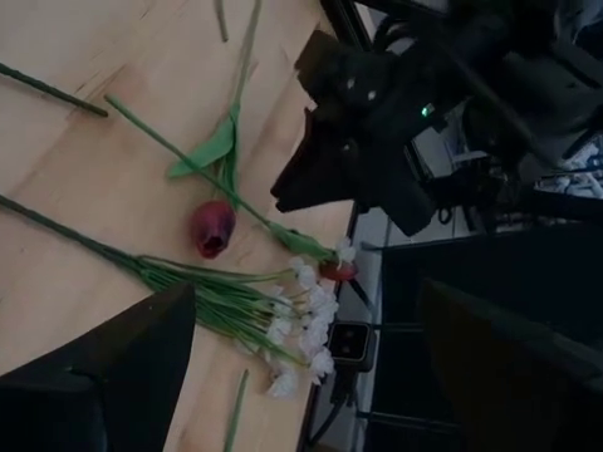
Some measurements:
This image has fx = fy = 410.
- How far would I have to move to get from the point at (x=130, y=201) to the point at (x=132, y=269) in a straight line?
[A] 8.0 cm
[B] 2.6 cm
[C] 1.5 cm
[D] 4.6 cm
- [D]
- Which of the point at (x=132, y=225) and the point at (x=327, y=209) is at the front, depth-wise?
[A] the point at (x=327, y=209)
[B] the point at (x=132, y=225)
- [B]
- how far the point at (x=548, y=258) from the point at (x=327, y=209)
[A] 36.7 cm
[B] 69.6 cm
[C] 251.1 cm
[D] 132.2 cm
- [C]
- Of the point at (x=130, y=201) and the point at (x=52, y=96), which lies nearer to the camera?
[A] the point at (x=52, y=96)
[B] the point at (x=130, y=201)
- [A]
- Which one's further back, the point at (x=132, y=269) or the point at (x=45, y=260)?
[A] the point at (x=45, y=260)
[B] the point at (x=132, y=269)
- [B]
